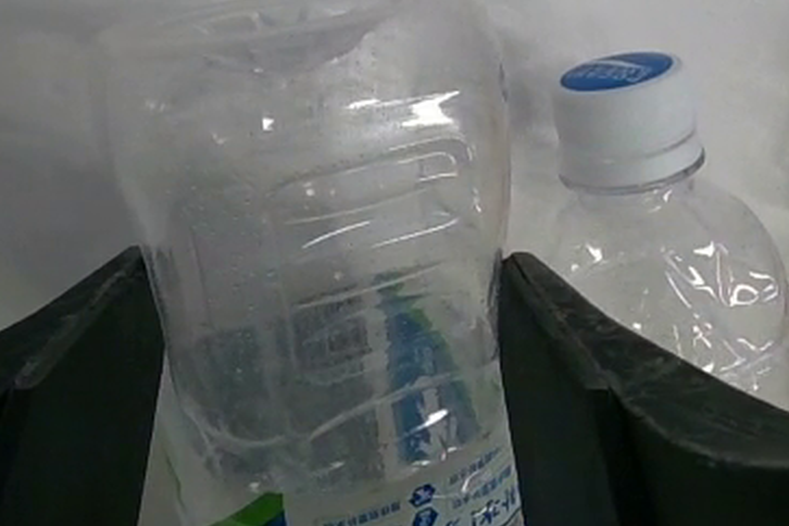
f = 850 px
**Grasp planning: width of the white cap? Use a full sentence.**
A gripper closing on the white cap needs an opening of about 2.9 centimeters.

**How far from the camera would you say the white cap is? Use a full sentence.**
The camera sees the white cap at a depth of 17.6 centimeters.

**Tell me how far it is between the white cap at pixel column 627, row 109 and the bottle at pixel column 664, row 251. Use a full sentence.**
The real-world distance between the white cap at pixel column 627, row 109 and the bottle at pixel column 664, row 251 is approximately 3.4 centimeters.

